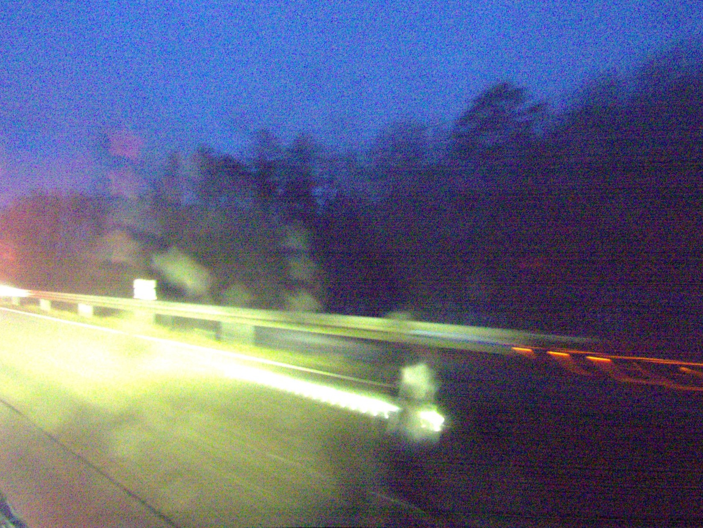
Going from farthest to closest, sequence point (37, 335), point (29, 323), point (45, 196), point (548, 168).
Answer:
point (45, 196), point (548, 168), point (29, 323), point (37, 335)

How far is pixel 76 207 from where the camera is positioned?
74.3m

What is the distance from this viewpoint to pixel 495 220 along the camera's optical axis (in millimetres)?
35232

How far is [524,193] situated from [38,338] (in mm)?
30588

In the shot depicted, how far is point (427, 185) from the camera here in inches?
1556

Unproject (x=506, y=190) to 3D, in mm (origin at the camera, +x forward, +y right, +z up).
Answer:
(33848, 11717, 5412)

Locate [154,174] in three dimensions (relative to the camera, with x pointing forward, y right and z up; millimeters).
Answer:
(48826, -22450, 9873)

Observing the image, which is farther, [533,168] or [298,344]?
[533,168]

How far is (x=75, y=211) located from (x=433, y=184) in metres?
65.5

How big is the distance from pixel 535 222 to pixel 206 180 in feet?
119

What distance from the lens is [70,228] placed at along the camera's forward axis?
7421cm

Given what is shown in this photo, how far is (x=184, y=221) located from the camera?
206 feet

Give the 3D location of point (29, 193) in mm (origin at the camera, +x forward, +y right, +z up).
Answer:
(72307, -55331, 11768)

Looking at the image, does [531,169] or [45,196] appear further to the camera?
[45,196]

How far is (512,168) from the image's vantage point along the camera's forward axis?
3706 centimetres

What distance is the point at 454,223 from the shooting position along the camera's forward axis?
4475 cm

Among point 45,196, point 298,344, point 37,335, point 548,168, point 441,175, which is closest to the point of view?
point 37,335

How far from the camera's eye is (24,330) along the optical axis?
10.9m

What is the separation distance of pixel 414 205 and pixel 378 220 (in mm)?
5891

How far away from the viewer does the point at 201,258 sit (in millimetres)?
62520

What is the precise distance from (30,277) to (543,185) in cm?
7702

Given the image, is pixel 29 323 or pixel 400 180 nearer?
pixel 29 323

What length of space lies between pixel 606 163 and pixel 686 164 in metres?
7.40
